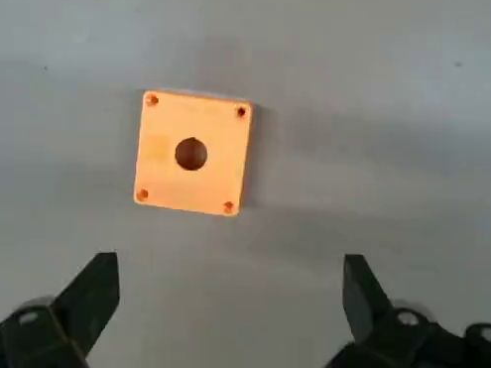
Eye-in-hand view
The separation between the fingertips and the orange box at (172, 180) measures 11 centimetres.
